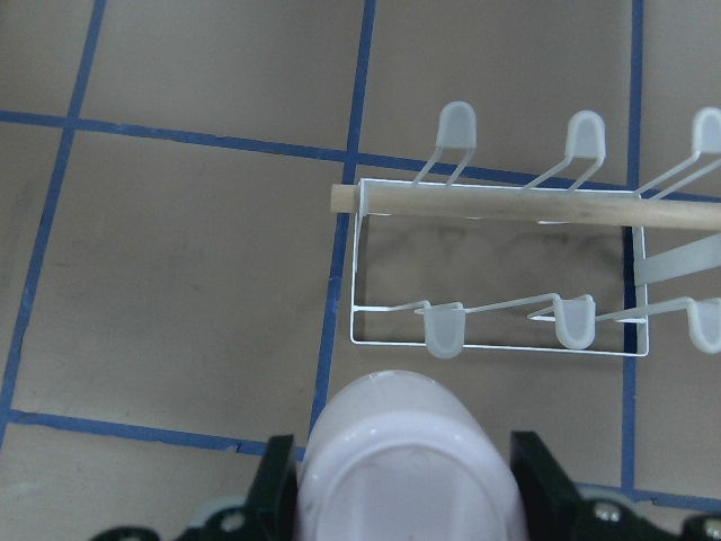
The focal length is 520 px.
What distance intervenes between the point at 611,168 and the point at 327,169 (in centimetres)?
23.6

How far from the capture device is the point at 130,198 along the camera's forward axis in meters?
0.426

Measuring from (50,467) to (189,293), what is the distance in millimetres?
163

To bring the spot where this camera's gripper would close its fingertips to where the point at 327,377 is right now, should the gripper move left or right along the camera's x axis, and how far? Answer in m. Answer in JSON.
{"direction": "left", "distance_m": 0.039}

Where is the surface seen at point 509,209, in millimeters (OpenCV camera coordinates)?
(69, -29, 247)

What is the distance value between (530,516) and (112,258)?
378 mm

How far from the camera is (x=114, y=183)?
42.8cm

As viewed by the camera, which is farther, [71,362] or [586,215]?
[71,362]

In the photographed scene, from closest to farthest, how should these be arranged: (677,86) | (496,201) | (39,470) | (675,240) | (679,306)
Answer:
(496,201), (679,306), (39,470), (675,240), (677,86)

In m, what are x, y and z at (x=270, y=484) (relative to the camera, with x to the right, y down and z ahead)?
(-0.022, 0.051, 0.125)

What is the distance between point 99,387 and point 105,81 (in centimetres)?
25.4

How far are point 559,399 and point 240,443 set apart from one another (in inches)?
9.66

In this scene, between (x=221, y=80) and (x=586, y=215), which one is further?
(x=221, y=80)

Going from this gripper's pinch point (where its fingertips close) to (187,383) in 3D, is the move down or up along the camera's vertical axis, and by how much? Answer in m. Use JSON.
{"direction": "down", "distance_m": 0.029}

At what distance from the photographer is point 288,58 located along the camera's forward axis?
1.473 ft

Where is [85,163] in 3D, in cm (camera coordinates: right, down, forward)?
(-22.9, -8.8, 43.1)

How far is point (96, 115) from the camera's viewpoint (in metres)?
0.438

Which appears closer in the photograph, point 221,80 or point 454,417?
point 454,417

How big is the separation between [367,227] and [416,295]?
0.222 feet

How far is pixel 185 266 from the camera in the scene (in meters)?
0.417

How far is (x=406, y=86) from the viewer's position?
44.6cm

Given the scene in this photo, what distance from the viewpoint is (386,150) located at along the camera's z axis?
1.430ft

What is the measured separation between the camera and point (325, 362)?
406 millimetres

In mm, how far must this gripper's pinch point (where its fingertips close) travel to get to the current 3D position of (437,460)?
28

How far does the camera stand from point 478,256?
1.382 ft

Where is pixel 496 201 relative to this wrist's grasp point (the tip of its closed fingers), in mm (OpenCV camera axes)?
(51, -90, 87)

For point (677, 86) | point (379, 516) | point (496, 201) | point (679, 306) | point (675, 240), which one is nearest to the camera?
point (379, 516)
